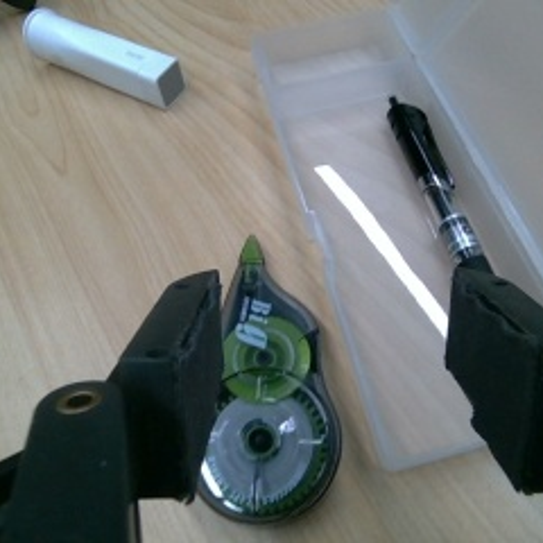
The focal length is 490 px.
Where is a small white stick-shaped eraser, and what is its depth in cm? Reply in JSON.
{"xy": [100, 57], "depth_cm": 24.3}
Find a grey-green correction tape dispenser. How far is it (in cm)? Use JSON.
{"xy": [263, 431], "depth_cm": 15.4}
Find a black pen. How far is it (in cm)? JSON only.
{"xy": [431, 188], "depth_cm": 20.3}
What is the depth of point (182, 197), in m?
0.22
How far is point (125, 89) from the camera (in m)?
0.25
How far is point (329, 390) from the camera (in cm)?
17.3
